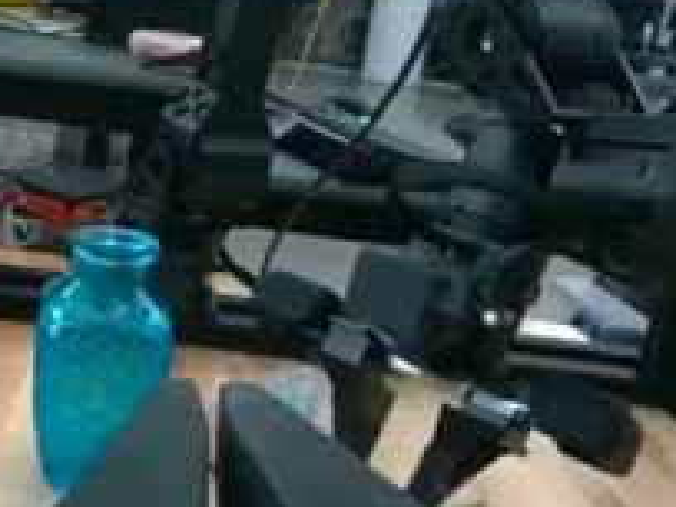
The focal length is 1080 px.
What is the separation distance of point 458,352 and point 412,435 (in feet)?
0.648

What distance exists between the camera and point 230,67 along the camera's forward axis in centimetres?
69.0

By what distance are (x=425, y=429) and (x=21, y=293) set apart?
11.23 inches

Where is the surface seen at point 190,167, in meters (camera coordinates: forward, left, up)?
(0.703, 0.098, 0.057)

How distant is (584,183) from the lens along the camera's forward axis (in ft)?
1.620

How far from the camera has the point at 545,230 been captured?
0.512 metres

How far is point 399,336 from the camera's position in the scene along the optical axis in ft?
1.574

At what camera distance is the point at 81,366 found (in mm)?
494

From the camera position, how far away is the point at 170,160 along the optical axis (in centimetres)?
71.5

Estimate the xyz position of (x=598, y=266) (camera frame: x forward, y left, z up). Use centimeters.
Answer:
(50.8, -11.1, -0.6)

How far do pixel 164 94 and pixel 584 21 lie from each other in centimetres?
51.6

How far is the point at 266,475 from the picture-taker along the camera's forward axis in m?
0.084

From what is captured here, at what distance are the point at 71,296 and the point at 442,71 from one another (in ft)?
0.695

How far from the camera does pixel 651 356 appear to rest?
793mm

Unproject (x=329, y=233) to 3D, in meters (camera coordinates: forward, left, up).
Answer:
(0.886, 0.011, 0.016)

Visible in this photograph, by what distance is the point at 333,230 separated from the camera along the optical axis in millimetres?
882
